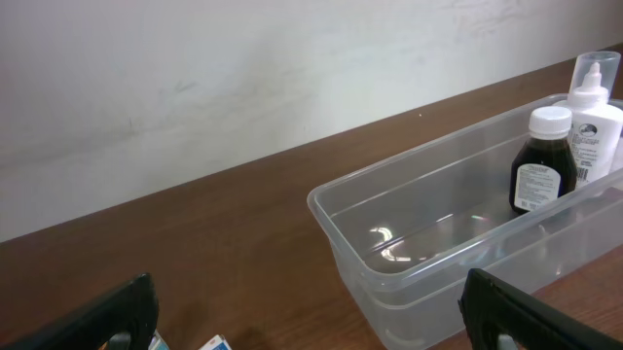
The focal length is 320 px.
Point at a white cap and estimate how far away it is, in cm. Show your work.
Position in the image: (550, 118)
Edge pixels: (550, 106), (550, 139)
Apparent size = 139 - 106 = 33 px
Real size ≈ 3.0 cm
Depth = focal length × real size / apparent size = 320 × 3.0 / 33 = 29.1 cm
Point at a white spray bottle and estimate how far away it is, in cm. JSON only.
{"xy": [598, 117], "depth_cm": 29.8}
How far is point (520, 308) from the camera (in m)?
0.070
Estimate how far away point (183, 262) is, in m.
0.403
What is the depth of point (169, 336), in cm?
30.6
